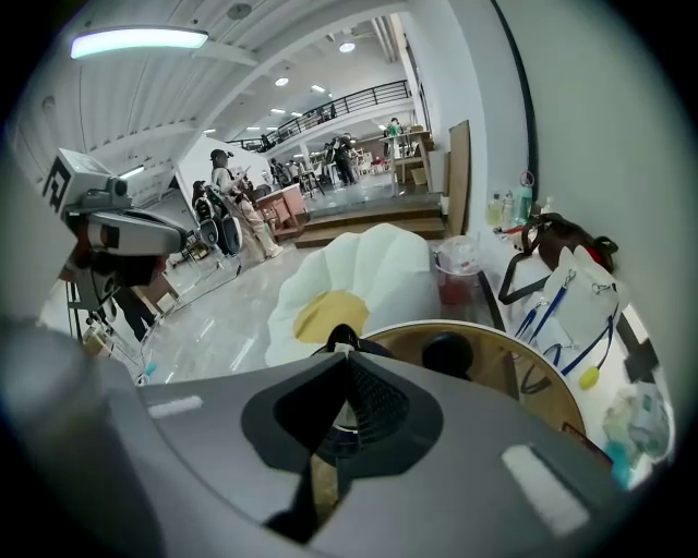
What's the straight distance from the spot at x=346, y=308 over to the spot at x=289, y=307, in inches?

approx. 13.6 inches

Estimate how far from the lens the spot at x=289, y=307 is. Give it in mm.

approx. 912 millimeters

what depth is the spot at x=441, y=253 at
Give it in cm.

approx. 88.1 centimeters

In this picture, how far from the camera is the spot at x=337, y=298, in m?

approx. 0.886 meters

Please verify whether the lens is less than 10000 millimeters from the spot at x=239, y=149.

yes

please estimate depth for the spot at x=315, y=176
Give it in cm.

approx. 366.6 centimeters

